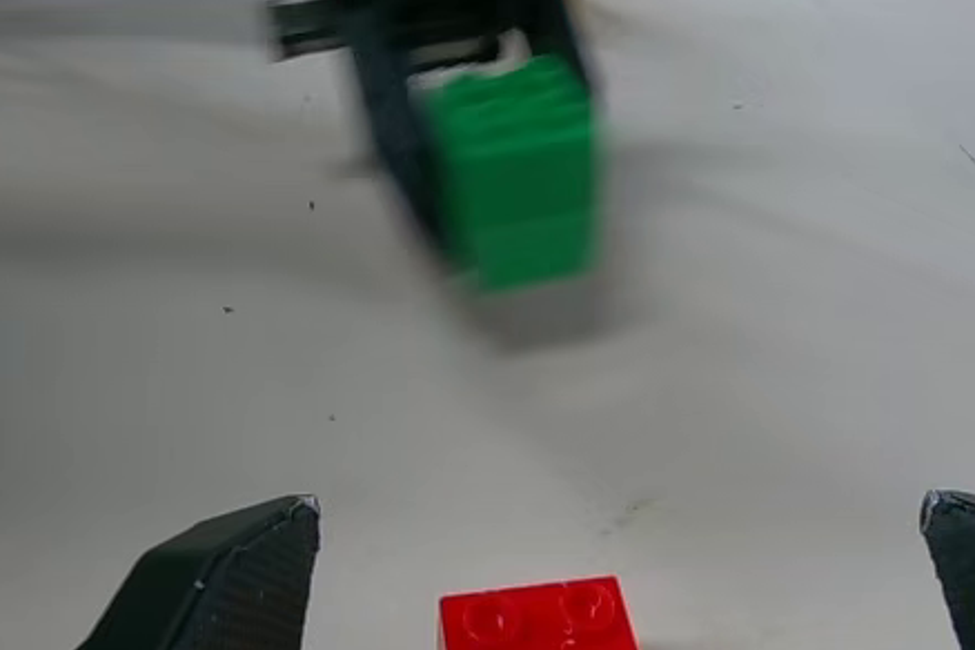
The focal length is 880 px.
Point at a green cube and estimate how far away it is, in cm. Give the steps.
Location: (513, 132)
Opposite edges: (504, 73), (534, 280)
Size in pixels = √((534 - 504)² + (280 - 73)²) = 209 px
Physical size ≈ 4.7 cm
Distance = focal length · physical size / size in pixels = 880 · 4.7 / 209 = 19.8 cm
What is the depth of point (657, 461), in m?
0.219
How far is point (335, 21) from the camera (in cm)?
22.4
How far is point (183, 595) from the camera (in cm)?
7.0
